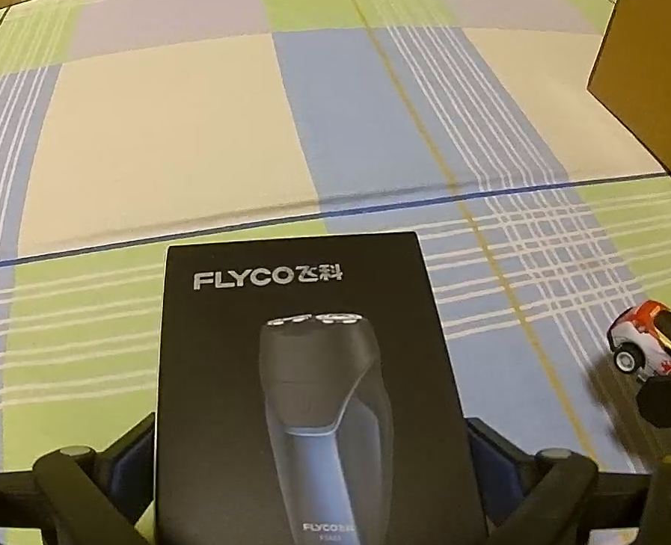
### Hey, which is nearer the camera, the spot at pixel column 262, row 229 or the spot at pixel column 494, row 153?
The spot at pixel column 262, row 229

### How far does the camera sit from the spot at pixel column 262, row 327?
Around 146 mm

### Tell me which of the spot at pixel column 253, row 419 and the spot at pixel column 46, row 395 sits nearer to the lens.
The spot at pixel column 253, row 419

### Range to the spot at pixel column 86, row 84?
Around 313 mm

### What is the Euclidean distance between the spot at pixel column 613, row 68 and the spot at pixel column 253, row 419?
Around 340 mm

